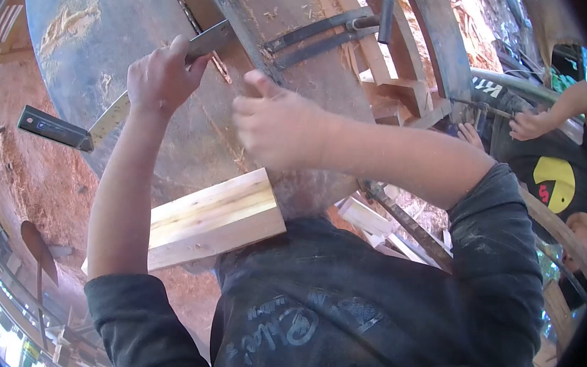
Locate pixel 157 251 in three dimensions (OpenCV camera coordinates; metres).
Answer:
(-0.223, 0.115, 0.298)

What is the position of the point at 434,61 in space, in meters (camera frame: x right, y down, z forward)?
(0.474, -0.397, 0.523)

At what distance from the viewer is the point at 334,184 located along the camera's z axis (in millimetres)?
510

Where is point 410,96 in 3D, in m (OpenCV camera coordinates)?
(0.354, -0.255, 0.545)

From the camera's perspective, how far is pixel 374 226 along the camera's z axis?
4.653 ft

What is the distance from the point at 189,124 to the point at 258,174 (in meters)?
0.164

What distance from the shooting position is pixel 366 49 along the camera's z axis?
0.376 m

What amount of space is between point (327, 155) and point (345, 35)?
0.966 feet

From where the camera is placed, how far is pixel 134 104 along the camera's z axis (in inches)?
8.89

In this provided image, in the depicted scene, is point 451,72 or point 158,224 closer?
point 158,224

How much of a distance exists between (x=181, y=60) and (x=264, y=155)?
17.3 centimetres

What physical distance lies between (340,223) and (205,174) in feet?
4.770

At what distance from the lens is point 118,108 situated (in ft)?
0.826

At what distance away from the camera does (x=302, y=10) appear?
1.039 ft

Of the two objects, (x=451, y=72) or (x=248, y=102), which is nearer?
(x=248, y=102)

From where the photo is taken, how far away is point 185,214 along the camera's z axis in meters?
0.363

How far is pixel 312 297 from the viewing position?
20.4 centimetres

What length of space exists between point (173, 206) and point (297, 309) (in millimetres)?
335

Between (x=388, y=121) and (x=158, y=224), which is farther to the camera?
(x=388, y=121)

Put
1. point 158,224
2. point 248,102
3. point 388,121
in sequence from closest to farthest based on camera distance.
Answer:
point 248,102 < point 158,224 < point 388,121

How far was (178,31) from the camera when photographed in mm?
276

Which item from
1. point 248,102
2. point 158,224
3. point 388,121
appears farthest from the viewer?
point 388,121

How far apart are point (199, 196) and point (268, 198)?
0.161 metres
